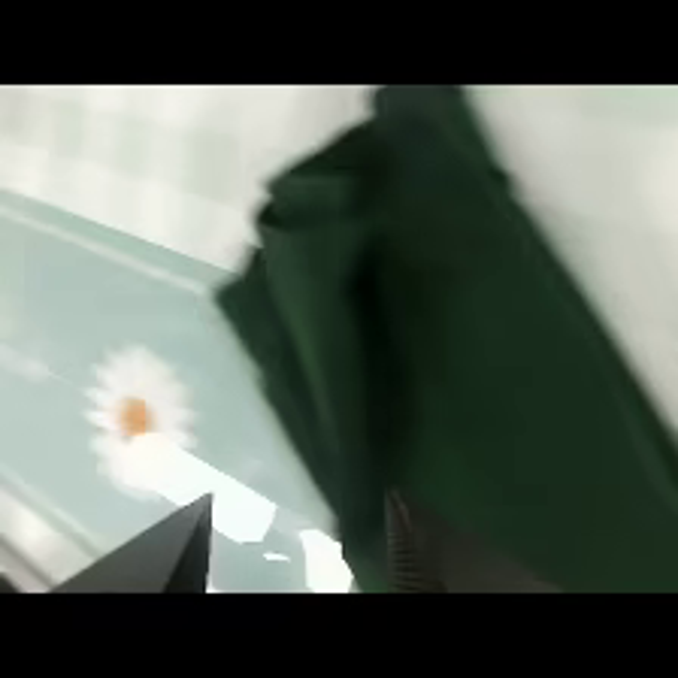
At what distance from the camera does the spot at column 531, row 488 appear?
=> 0.344 metres
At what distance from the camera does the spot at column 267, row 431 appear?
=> 0.448 metres
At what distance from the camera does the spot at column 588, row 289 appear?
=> 0.309 metres
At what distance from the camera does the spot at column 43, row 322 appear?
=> 0.594 metres
